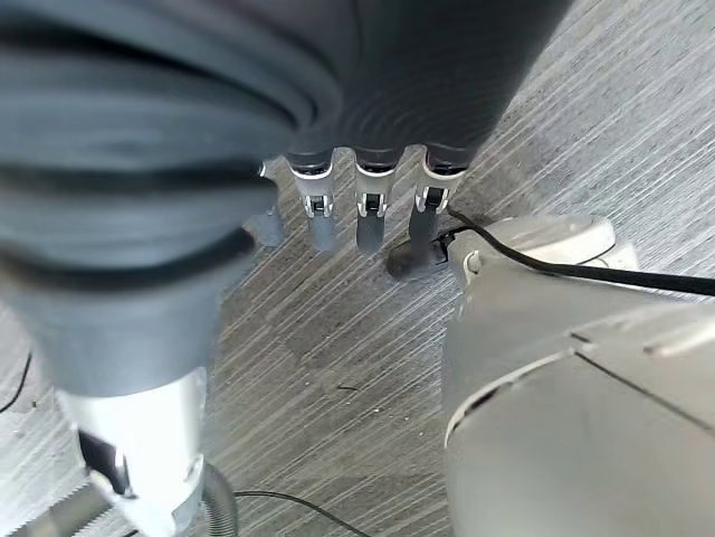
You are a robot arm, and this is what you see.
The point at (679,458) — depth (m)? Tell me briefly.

0.084 meters from the camera.

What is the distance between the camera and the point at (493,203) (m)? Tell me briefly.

About 0.528 meters from the camera.

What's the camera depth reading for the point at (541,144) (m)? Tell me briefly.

0.498 meters or so.

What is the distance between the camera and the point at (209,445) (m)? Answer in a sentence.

It's 0.754 meters away.

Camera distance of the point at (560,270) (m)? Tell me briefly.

0.219 meters from the camera.

